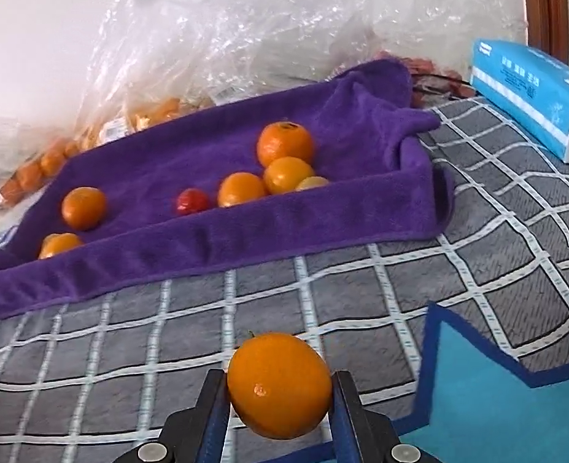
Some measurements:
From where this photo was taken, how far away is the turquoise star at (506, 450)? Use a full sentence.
Judging by eye, the turquoise star at (506, 450) is 0.11 metres from the camera.
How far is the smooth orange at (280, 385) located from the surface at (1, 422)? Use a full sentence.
The surface at (1, 422) lies at a distance from the smooth orange at (280, 385) of about 0.19 metres.
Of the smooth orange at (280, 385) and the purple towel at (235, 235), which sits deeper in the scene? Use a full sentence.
Measured from the camera, the farther of the smooth orange at (280, 385) and the purple towel at (235, 235) is the purple towel.
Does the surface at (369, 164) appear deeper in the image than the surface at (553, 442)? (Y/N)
Y
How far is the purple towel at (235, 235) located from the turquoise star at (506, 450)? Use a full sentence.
Taking depth into account, the purple towel at (235, 235) and the turquoise star at (506, 450) are 0.17 metres apart.
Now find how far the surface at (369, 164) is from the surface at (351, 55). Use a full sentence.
The actual distance between the surface at (351, 55) and the surface at (369, 164) is close to 0.18 metres.
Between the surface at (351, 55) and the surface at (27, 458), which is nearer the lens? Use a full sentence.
Comparing the surface at (27, 458) and the surface at (351, 55), the smaller distance from the camera belongs to the surface at (27, 458).
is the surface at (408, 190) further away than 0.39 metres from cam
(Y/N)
N
